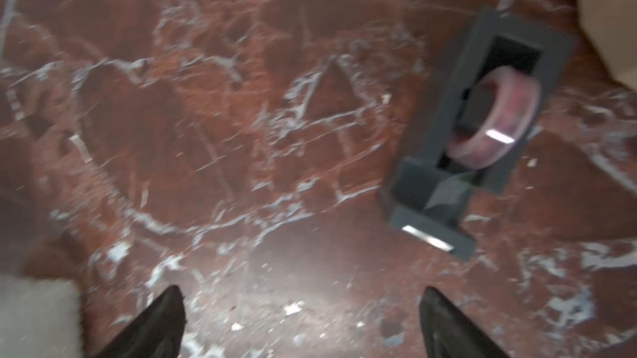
- Gripper vs the tape roll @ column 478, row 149 in the camera picture: move up or move down to point straight at it?
(A) up (B) down
- A
- Left of the end effector or right of it, where's the tape roll?
(A) right (B) left
- A
- How far should the end effector advance along its axis to be level with the tape roll?
(A) 2.8 centimeters (B) 5.2 centimeters
- B
